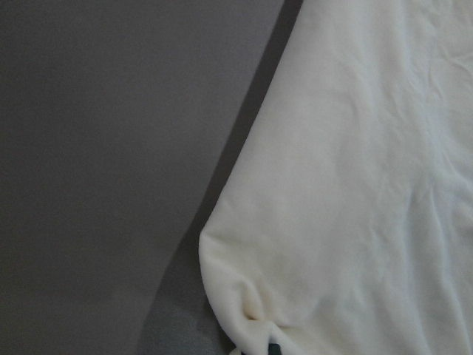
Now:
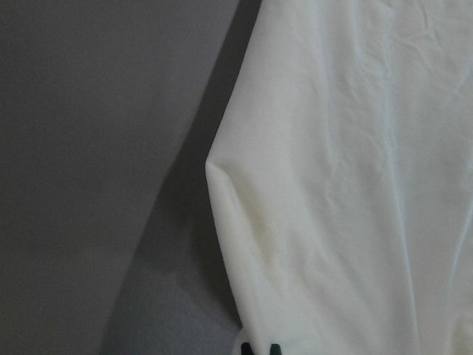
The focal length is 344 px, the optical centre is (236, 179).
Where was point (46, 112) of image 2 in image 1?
[62, 155]
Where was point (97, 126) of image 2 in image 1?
[117, 169]
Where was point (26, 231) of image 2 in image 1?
[36, 286]
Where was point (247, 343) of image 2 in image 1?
out of view
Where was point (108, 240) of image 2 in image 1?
[124, 294]
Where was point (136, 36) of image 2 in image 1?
[161, 73]
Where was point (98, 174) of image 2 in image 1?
[116, 222]
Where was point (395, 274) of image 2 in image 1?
[433, 327]
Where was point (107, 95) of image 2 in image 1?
[128, 136]
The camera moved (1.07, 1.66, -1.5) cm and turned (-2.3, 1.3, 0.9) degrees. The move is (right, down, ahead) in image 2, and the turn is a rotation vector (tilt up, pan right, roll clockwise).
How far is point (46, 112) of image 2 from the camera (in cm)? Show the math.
Same point in image 1: (62, 155)
Lens distortion: small
Corrected for the turn = (62, 155) rotated by (2.3, -1.3, -0.9) degrees = (51, 144)
Shift in y = 144 - 112 = 32 px
Pixels from centre = 144 - 179 = -35 px
Depth = (focal length × move down - pixels from centre × move ahead) / shift = (344 × 1.66 - (-35) × (-1.5)) / 32 = (571.04 - 52.5) / 32 = 518.54 / 32 = 16.2 cm
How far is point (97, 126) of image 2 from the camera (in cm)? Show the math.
Same point in image 1: (117, 169)
Lens distortion: small
Corrected for the turn = (117, 169) rotated by (2.3, -1.3, -0.9) degrees = (108, 157)
Shift in y = 157 - 126 = 31 px
Pixels from centre = 157 - 179 = -22 px
Depth = (focal length × move down - pixels from centre × move ahead) / shift = (344 × 1.66 - (-22) × (-1.5)) / 31 = (571.04 - 33) / 31 = 538.04 / 31 = 17.4 cm
